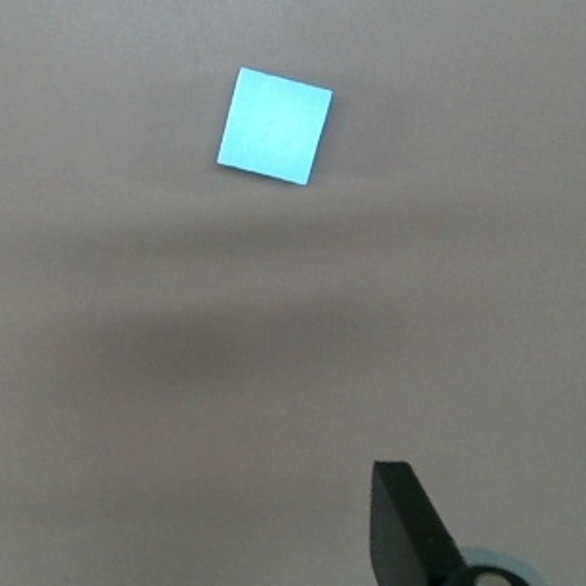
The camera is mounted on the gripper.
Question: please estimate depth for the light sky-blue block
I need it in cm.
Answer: 48.2 centimetres

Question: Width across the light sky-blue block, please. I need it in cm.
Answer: 6.0 centimetres

